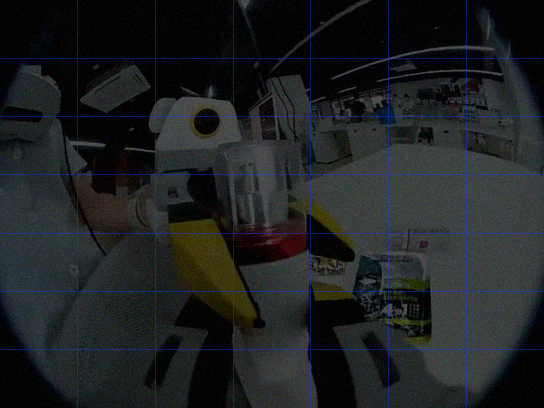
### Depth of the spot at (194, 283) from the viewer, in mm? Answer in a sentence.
The depth of the spot at (194, 283) is 61 millimetres.

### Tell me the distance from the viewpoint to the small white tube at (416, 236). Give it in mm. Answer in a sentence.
Along the camera's viewing axis, the small white tube at (416, 236) is 218 millimetres out.

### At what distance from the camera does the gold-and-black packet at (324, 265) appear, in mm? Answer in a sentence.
The image puts the gold-and-black packet at (324, 265) at a depth of 273 millimetres.

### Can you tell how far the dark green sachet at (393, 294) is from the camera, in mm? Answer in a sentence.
Measured from the camera, the dark green sachet at (393, 294) is 169 millimetres away.

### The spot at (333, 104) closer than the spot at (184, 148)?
No

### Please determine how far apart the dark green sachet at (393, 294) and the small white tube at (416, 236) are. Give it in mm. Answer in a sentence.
The straight-line distance between the dark green sachet at (393, 294) and the small white tube at (416, 236) is 111 millimetres.

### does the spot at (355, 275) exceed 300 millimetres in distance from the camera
No

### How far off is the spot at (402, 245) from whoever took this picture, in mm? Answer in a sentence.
From the lens, the spot at (402, 245) is about 237 millimetres away.

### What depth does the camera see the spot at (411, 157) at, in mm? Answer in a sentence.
The image puts the spot at (411, 157) at a depth of 594 millimetres.

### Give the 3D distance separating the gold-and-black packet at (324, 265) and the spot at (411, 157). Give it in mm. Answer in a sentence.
Measured point to point, the gold-and-black packet at (324, 265) and the spot at (411, 157) are 678 millimetres apart.

